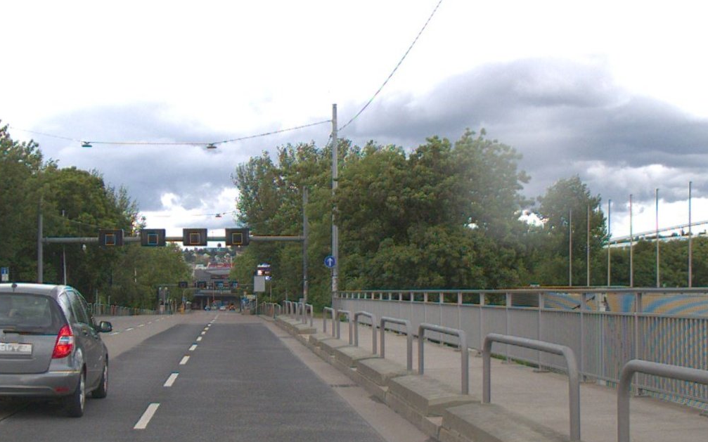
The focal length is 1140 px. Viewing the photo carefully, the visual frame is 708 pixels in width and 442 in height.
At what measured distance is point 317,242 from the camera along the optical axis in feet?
249

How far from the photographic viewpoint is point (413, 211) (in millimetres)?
55830

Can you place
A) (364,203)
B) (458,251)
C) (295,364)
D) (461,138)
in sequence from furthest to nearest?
(461,138) → (364,203) → (458,251) → (295,364)

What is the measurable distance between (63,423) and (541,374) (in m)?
8.66

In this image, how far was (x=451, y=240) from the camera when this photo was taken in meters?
50.4

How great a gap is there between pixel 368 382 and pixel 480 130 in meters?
60.4

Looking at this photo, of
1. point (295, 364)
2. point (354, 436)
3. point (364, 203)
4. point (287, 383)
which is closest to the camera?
point (354, 436)

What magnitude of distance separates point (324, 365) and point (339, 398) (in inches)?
301

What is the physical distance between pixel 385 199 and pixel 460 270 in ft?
22.7

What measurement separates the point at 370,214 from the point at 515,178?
22559 millimetres

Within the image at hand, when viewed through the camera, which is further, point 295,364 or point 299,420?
point 295,364

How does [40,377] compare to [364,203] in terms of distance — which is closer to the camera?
[40,377]

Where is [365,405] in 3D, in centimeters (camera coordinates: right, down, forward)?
(16, 241, 1545)

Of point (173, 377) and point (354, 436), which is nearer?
point (354, 436)

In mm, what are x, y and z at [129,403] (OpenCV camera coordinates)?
(-3114, 2409, 15479)

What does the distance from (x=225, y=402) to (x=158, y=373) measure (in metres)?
5.86

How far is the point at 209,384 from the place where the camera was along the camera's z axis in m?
18.8

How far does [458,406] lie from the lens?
12748mm

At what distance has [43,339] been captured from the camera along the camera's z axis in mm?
12439

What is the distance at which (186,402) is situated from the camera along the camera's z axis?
1557 centimetres

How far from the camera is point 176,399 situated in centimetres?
1614

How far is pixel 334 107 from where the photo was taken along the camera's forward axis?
62.0 m

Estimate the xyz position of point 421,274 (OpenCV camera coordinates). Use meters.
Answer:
(2.95, 2.25, 50.21)
